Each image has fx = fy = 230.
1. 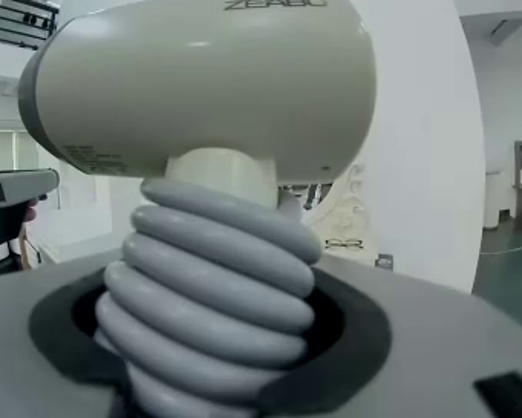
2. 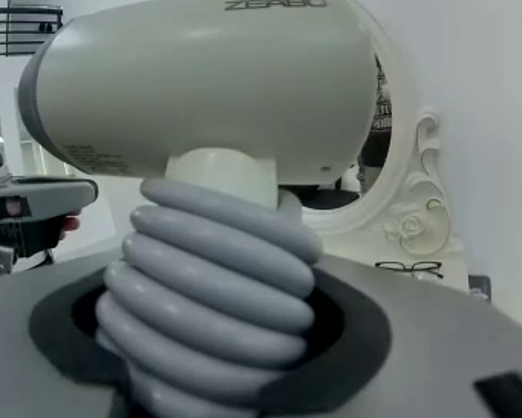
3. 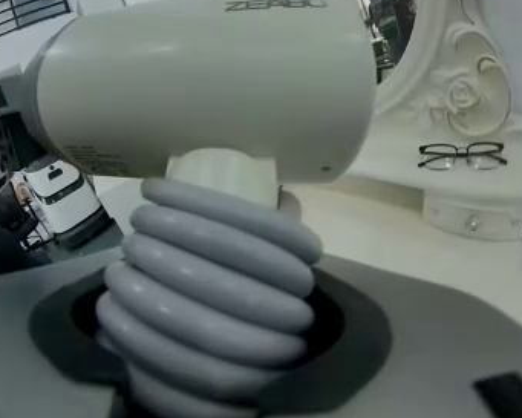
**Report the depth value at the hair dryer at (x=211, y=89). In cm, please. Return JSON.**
{"estimate_cm": 6.8}

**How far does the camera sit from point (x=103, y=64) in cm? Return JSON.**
{"estimate_cm": 6.1}

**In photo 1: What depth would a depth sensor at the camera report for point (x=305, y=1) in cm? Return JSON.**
{"estimate_cm": 6.3}

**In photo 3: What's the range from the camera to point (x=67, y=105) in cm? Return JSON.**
{"estimate_cm": 6.7}

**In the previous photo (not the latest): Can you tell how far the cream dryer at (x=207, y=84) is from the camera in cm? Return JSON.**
{"estimate_cm": 6.7}

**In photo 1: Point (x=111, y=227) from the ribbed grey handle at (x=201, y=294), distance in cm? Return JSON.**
{"estimate_cm": 158.5}

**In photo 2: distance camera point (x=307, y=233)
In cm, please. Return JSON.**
{"estimate_cm": 7.9}

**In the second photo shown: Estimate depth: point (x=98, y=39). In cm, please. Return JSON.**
{"estimate_cm": 5.9}

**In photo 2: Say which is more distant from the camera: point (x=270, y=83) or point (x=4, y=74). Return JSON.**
{"estimate": "point (x=4, y=74)"}

